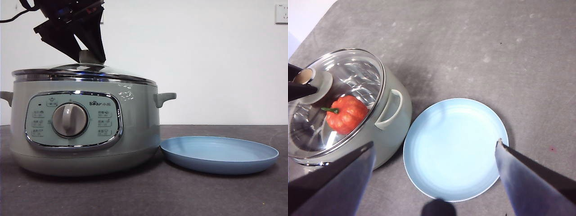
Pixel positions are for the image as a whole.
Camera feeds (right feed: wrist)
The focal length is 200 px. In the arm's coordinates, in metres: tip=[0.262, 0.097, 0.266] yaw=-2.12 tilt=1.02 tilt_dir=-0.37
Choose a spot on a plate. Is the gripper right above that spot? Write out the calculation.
Plate: pixel (455, 148)
Spot straight below the gripper: (477, 210)
Gap right in the image ≈ -0.030 m
Gap up in the image ≈ 0.107 m
Image right, in the arm's axes = (cos(yaw), sin(yaw)) = (cos(-2.12), sin(-2.12)) = (-0.522, -0.853)
Image up, in the arm's axes = (-sin(yaw), cos(yaw)) = (0.853, -0.522)
Move = gap right × image right + gap up × image up = -0.030 × (-0.522, -0.853) + 0.107 × (0.853, -0.522) = (0.107, -0.030) m
Goal = tip + move = (0.262, 0.097) + (0.107, -0.030) = (0.369, 0.067) m
Length of the move = √(0.107² + (-0.030)²) = 0.111 m
Lined up (within 0.02 m)? 0.111 ≥ 0.02, so no
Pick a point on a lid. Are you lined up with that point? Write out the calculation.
Lid: pixel (355, 76)
Spot straight below the gripper: (477, 210)
Gap right in the image ≈ -0.237 m
Gap up in the image ≈ 0.270 m
Image right, in the arm's axes = (cos(yaw), sin(yaw)) = (cos(-2.12), sin(-2.12)) = (-0.522, -0.853)
Image up, in the arm's axes = (-sin(yaw), cos(yaw)) = (0.853, -0.522)
Move = gap right × image right + gap up × image up = -0.237 × (-0.522, -0.853) + 0.270 × (0.853, -0.522) = (0.354, 0.061) m
Goal = tip + move = (0.262, 0.097) + (0.354, 0.061) = (0.616, 0.158) m
Length of the move = √(0.354² + 0.061²) = 0.359 m
Lined up (within 0.02 m)? 0.359 ≥ 0.02, so no
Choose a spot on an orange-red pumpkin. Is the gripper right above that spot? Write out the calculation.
Orange-red pumpkin: pixel (346, 113)
Spot straight below the gripper: (477, 210)
Gap right in the image ≈ -0.223 m
Gap up in the image ≈ 0.163 m
Image right, in the arm's axes = (cos(yaw), sin(yaw)) = (cos(-2.12), sin(-2.12)) = (-0.522, -0.853)
Image up, in the arm's axes = (-sin(yaw), cos(yaw)) = (0.853, -0.522)
Move = gap right × image right + gap up × image up = -0.223 × (-0.522, -0.853) + 0.163 × (0.853, -0.522) = (0.255, 0.105) m
Goal = tip + move = (0.262, 0.097) + (0.255, 0.105) = (0.517, 0.202) m
Length of the move = √(0.255² + 0.105²) = 0.276 m
Lined up (within 0.02 m)? 0.276 ≥ 0.02, so no
